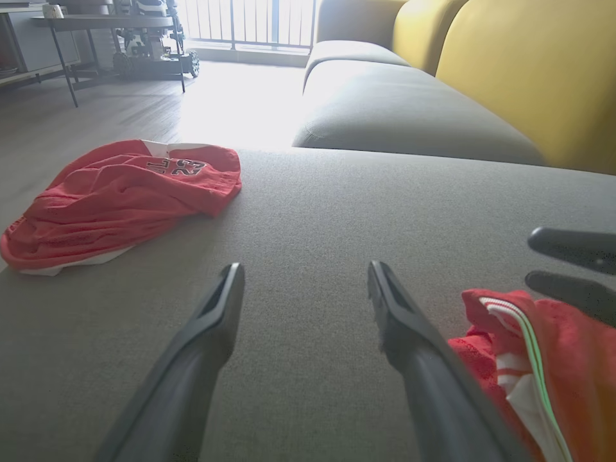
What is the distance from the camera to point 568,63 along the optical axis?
66.3 centimetres

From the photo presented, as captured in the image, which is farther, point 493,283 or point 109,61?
point 109,61

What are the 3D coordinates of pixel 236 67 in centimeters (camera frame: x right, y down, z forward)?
(-69.6, -159.0, 297.6)

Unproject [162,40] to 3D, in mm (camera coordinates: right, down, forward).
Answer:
(-1167, -1521, 2408)

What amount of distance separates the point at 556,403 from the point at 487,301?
5.9 centimetres

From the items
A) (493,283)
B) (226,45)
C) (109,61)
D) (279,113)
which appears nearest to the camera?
(493,283)

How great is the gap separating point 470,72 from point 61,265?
1292 millimetres

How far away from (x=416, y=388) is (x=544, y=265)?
0.28 meters

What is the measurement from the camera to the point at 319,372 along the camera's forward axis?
19.8 centimetres

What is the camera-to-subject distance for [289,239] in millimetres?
287

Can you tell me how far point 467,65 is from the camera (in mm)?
1128

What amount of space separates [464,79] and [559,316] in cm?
121.0

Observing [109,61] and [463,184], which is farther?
[109,61]

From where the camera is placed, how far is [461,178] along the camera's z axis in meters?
0.40

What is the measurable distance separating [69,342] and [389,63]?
66.09 inches

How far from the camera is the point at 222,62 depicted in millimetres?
3107

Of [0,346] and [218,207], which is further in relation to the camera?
[218,207]

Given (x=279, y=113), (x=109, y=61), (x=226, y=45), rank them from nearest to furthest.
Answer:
(x=279, y=113)
(x=109, y=61)
(x=226, y=45)

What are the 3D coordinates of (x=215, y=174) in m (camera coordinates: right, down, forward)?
(-0.101, -0.061, 0.337)

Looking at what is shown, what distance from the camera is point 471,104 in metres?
0.87

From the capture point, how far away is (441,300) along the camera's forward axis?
24.1 cm

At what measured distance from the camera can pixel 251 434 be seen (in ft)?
0.57

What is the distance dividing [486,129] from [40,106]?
2.25 meters
